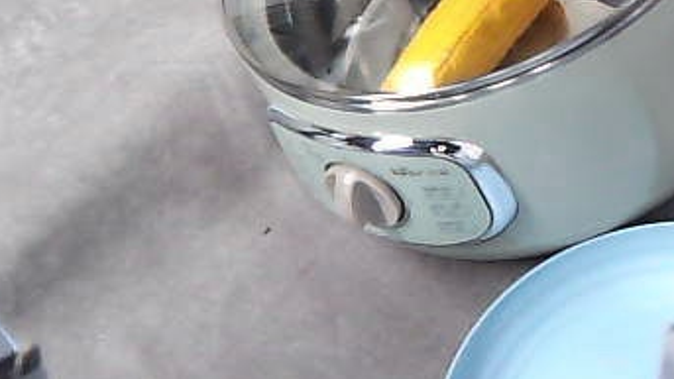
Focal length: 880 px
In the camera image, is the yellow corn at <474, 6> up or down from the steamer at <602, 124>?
up
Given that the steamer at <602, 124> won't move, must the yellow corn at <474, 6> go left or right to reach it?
right
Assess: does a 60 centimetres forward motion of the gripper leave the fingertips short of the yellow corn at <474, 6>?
no
